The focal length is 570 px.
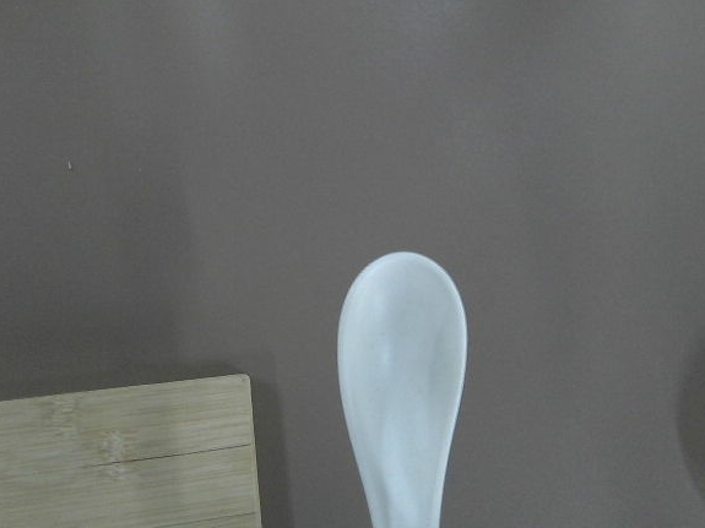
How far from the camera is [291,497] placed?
0.278m

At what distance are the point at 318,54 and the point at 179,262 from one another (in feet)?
0.466

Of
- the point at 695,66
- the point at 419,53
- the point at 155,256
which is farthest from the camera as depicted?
the point at 695,66

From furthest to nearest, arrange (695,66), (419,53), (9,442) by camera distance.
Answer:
(695,66) → (419,53) → (9,442)

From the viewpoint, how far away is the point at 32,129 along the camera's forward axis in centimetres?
30.0

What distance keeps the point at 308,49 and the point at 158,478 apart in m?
0.239

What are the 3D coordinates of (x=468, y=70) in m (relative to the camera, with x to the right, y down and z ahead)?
(0.069, -0.115, 0.338)

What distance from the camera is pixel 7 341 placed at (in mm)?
278

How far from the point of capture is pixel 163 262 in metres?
0.295

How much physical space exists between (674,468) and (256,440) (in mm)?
225

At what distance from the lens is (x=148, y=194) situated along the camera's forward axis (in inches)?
11.84

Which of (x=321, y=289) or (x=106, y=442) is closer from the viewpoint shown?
(x=106, y=442)

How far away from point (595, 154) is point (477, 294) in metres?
0.115

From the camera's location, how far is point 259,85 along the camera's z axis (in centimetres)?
32.0

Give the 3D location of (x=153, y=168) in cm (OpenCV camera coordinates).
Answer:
(-10.5, -5.0, 30.4)

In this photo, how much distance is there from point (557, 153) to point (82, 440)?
292 millimetres

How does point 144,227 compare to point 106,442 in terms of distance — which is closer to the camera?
point 106,442

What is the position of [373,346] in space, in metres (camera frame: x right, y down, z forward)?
(0.007, 0.026, 0.178)

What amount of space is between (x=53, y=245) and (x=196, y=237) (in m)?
0.070

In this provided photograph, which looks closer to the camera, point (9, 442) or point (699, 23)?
point (9, 442)

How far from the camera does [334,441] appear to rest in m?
0.286

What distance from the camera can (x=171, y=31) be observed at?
320 mm

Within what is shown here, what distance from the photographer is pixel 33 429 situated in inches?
10.16
